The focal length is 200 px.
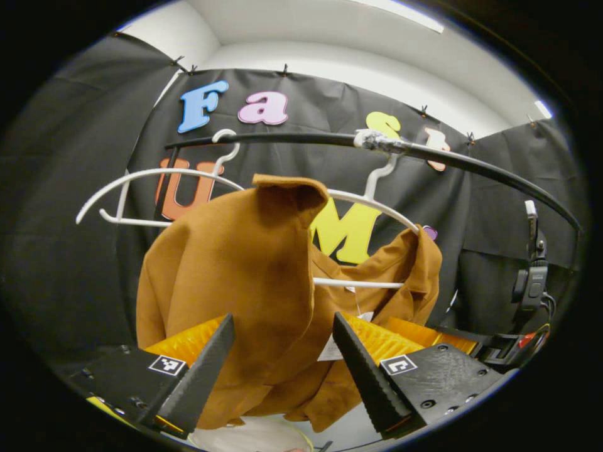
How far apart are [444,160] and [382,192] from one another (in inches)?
22.29

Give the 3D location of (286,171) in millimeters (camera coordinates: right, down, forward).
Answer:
(-50, -221, 687)

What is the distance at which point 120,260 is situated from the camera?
603 millimetres

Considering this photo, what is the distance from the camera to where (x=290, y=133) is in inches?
8.26

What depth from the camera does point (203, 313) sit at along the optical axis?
11.2cm

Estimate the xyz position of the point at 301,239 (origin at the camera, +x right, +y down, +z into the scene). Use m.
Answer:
(0.000, 0.009, 0.123)

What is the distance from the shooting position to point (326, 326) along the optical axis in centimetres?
15.3

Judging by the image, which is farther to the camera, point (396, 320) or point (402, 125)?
point (402, 125)

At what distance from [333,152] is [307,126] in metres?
0.157

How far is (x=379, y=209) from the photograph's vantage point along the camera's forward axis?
0.180 metres

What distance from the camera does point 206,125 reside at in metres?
0.653

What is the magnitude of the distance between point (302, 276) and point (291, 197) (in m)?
0.058

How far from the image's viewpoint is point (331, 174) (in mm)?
688

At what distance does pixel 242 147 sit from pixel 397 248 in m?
0.685

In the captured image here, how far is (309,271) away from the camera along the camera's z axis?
0.122 m

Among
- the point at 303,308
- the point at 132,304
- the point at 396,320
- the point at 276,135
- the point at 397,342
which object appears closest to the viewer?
the point at 397,342

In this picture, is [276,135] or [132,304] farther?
[132,304]
